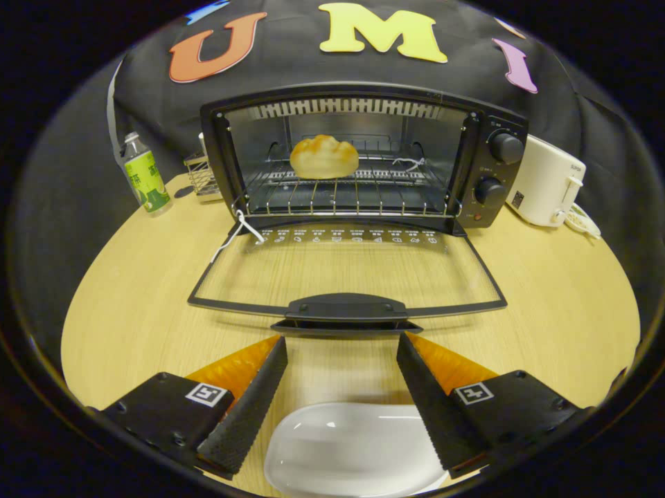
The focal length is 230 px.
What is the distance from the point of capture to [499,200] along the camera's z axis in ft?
0.65

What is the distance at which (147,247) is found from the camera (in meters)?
0.29

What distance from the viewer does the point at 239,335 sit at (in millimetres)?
177

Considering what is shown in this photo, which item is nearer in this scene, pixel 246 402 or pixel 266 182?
pixel 246 402

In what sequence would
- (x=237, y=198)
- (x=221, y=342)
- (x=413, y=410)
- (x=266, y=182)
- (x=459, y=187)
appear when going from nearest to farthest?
(x=413, y=410) → (x=221, y=342) → (x=459, y=187) → (x=237, y=198) → (x=266, y=182)

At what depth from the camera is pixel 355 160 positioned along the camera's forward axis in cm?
21.9

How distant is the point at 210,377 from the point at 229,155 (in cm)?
22.5

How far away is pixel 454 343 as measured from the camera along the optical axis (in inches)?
6.21

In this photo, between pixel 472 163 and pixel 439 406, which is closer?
pixel 439 406

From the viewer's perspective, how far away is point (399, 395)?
12.9cm

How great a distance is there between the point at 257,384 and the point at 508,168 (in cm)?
29.5

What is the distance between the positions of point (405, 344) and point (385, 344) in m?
0.04

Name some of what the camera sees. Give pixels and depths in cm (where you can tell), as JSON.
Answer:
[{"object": "green-labelled bottle", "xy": [144, 176]}, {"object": "round wooden table", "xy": [129, 304]}, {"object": "white toaster", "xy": [548, 181]}, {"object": "wire rack", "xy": [343, 190]}, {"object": "door handle", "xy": [347, 309], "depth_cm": 14.6}, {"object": "black toaster oven", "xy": [364, 155]}]

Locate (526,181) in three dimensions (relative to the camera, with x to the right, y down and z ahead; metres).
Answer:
(0.305, -0.129, 0.243)

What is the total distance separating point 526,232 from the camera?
0.26m

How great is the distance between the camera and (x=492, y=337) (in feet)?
0.51

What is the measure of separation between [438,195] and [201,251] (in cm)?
31.5

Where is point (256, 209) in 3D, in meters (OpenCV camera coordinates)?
(-0.094, -0.057, 0.267)
